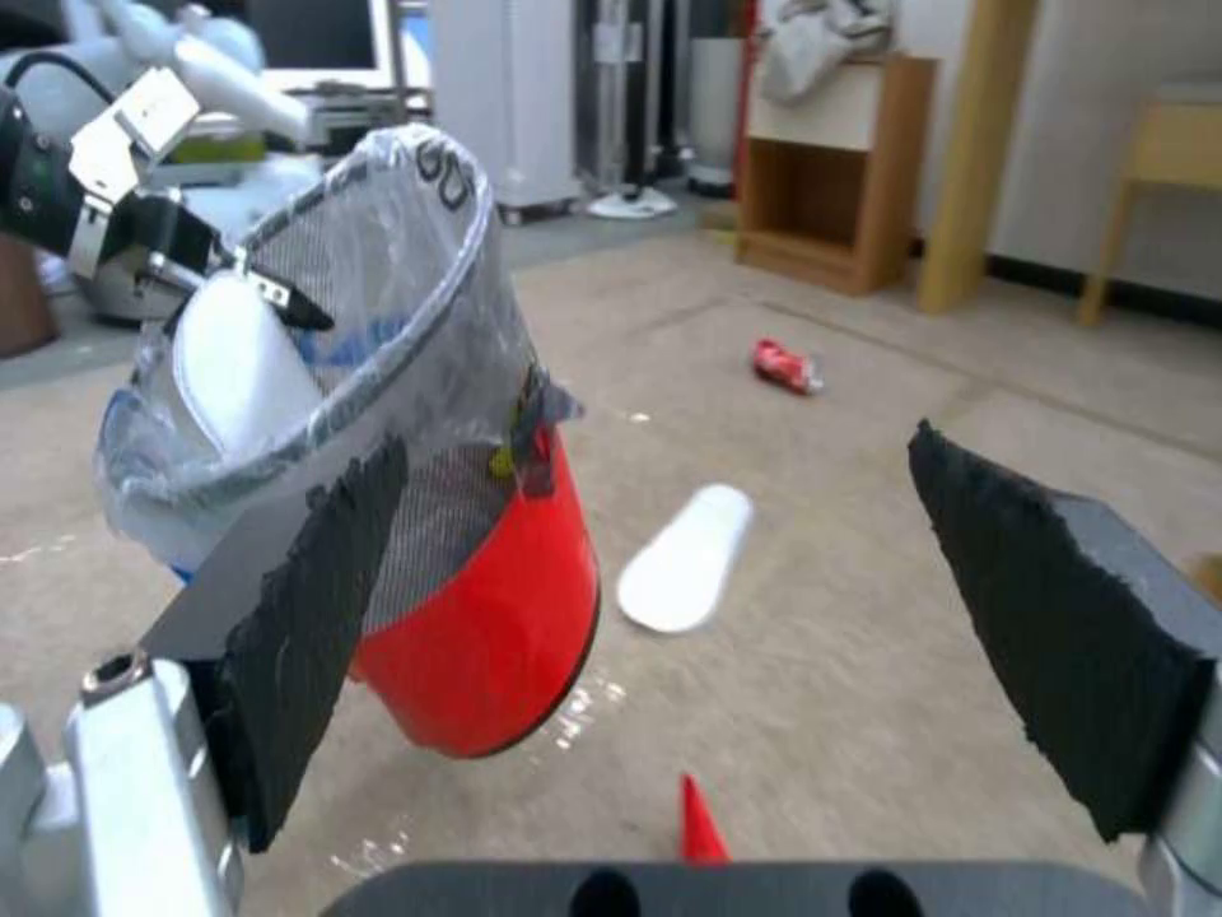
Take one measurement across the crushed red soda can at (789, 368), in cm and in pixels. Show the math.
Actual size ≈ 13.7 cm
Edge pixels: (753, 353), (823, 383)
Size in pixels = √((823 - 753)² + (383 - 353)²) = 76 px
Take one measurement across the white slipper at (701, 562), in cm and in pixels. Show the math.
Actual size ≈ 10.0 cm
Edge pixels: (651, 541), (729, 574)
Size in pixels = √((729 - 651)² + (574 - 541)²) = 85 px
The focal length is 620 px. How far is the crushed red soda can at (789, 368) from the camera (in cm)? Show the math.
Distance from the camera = focal length · actual size / size in pixels = 620 · 13.7 / 76 = 111.8 cm
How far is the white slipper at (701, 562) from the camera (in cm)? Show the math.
Distance from the camera = focal length · actual size / size in pixels = 620 · 10.0 / 85 = 72.9 cm
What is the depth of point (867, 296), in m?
1.648
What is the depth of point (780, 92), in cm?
160.8
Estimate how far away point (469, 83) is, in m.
2.209
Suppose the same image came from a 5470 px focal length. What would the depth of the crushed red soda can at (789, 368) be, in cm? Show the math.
Distance from the camera = focal length · actual size / size in pixels = 5470 · 13.7 / 76 = 986.0 cm
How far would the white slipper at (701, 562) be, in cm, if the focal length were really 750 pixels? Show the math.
Distance from the camera = focal length · actual size / size in pixels = 750 · 10.0 / 85 = 88.2 cm
